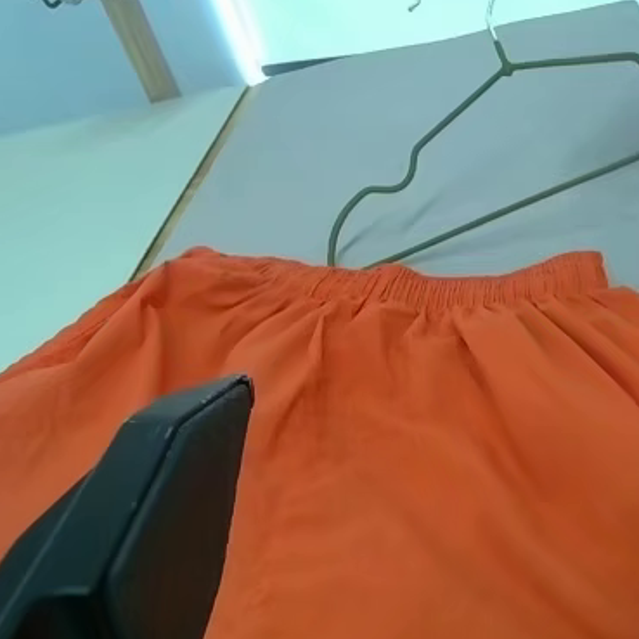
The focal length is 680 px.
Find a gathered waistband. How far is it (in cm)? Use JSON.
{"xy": [565, 276], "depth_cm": 34.2}
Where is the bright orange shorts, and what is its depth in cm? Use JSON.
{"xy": [485, 544], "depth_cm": 24.2}
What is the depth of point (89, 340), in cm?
36.5
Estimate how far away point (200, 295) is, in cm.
38.2
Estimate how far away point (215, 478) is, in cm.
8.7
